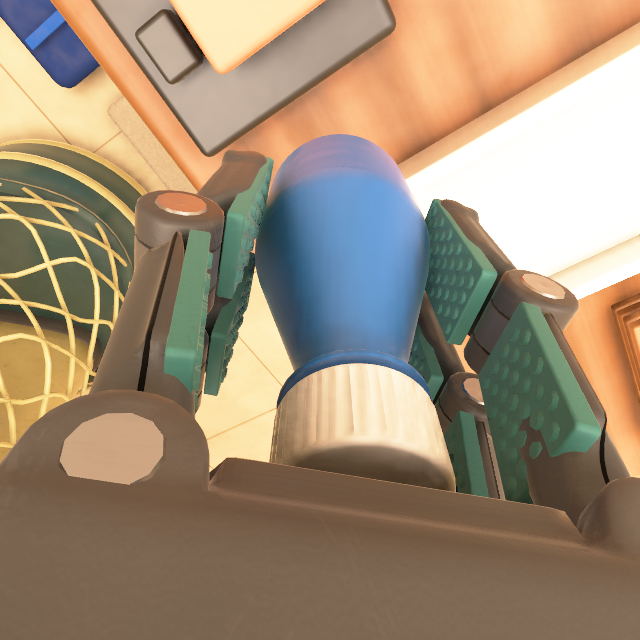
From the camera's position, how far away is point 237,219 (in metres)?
0.089

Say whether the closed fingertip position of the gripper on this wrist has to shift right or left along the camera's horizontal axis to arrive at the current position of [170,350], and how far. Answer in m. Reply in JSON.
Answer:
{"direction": "left", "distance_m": 0.021}

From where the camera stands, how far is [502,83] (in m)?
0.254

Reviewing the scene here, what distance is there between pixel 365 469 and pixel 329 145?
0.111 metres

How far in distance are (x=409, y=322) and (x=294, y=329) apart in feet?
0.080

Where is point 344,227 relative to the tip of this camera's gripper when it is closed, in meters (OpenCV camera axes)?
(0.001, -0.010, -0.026)

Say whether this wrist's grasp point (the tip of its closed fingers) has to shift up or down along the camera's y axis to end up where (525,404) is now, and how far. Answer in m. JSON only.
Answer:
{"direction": "down", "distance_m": 0.025}

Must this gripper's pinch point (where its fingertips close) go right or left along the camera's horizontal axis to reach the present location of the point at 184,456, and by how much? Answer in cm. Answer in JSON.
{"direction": "left", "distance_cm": 1.6}

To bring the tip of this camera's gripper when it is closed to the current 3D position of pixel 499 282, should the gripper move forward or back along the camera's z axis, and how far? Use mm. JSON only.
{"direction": "back", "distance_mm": 34}

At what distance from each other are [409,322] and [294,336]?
0.025 meters

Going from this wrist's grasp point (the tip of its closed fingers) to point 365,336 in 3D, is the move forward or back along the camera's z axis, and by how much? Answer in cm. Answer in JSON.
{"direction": "back", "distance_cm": 4.6}

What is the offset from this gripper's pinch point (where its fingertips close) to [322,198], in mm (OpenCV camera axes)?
(-4, -19, -17)

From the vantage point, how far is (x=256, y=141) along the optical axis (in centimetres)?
27.2

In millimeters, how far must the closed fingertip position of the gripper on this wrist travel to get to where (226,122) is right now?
154

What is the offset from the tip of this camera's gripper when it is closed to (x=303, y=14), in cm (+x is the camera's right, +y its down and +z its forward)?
(-1.1, -11.4, 5.5)

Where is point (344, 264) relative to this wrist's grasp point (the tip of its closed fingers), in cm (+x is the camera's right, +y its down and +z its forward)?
(0.1, -0.1, -3.3)

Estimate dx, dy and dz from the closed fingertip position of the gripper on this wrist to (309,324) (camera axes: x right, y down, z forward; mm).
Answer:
(-6, 12, -40)

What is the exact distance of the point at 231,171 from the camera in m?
0.107

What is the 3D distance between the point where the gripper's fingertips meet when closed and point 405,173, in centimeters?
15.6

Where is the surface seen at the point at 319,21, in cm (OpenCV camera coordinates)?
(0.0, -14.2, 21.4)
